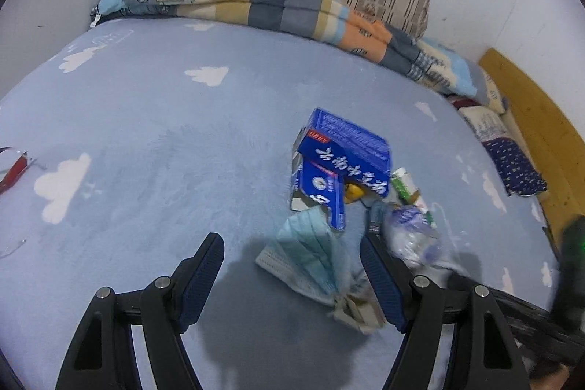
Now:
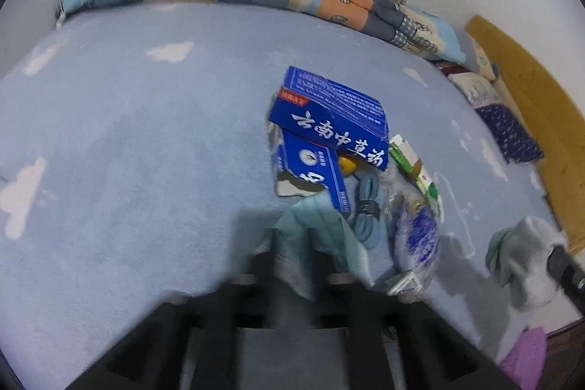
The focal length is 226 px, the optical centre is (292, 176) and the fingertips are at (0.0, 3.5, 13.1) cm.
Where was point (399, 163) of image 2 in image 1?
[399, 192]
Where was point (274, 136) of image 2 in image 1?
[296, 162]
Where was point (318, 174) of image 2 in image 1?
[325, 197]
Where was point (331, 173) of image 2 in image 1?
[335, 197]
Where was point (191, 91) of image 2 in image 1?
[228, 116]
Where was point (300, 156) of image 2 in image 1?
[313, 181]
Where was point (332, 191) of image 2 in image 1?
[334, 212]
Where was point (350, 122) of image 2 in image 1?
[360, 159]
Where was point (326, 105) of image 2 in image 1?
[342, 144]
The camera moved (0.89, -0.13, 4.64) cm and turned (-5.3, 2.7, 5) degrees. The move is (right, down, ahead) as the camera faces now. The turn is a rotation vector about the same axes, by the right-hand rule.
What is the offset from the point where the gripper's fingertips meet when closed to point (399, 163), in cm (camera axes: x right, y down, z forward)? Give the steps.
Same point in image 1: (399, 192)
Lens distortion: too large to triangulate
Depth ≈ 22.2 cm
Right of the camera ≈ 11.4 cm
Down from the camera ≈ -1.4 cm
Offset = (right, down, depth) - fingertips = (11.4, -1.4, 22.2) - (0.0, 3.5, 13.1) = (11.4, -4.9, 9.1) cm
Between the fingers? no
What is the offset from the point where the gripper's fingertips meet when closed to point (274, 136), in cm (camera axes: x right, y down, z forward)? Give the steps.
Same point in image 1: (296, 162)
Lens distortion: too large to triangulate
Depth ≈ 19.7 cm
Right of the camera = (x - centre x) * depth / focal length = (274 - 292) * 19.7 / 226 = -1.6 cm
Down from the camera = (y - centre y) * depth / focal length = (136 - 176) * 19.7 / 226 = -3.5 cm
Offset = (right, down, depth) - fingertips = (-1.6, -3.5, 19.7) - (0.0, 3.5, 13.1) = (-1.6, -7.0, 6.6) cm
Between the fingers? no
